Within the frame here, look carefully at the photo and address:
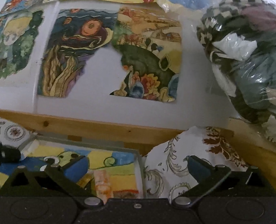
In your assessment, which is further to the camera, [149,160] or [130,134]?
[130,134]

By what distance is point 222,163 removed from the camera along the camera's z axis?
0.914 feet

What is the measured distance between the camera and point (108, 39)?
51.9 centimetres

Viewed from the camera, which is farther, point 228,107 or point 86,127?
point 228,107

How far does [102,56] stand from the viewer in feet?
1.714

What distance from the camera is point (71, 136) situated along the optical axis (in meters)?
0.466

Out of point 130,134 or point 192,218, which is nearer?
point 192,218

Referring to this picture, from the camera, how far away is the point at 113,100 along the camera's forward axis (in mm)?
540

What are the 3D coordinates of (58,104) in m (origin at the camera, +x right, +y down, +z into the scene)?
(-0.293, -0.031, 0.516)

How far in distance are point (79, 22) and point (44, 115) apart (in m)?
0.375

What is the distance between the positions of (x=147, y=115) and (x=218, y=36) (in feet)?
1.178

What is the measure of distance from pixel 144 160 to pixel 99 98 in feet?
0.875

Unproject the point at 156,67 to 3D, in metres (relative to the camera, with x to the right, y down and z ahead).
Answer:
(0.069, -0.165, 0.546)

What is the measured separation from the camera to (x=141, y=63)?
0.539 meters

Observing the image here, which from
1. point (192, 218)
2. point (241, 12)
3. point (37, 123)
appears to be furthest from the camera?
point (37, 123)

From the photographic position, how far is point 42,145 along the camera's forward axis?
1.389 ft

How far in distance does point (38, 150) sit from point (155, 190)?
363 millimetres

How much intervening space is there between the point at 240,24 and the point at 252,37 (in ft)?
0.138

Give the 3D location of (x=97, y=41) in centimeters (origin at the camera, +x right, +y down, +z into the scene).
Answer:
(-15.1, -26.4, 51.5)

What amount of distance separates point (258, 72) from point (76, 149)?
0.540m

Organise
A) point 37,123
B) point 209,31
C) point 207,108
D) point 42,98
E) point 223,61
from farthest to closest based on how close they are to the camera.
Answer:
1. point 207,108
2. point 42,98
3. point 37,123
4. point 223,61
5. point 209,31

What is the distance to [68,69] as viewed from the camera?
1.677 feet

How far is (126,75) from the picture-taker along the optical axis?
0.538m
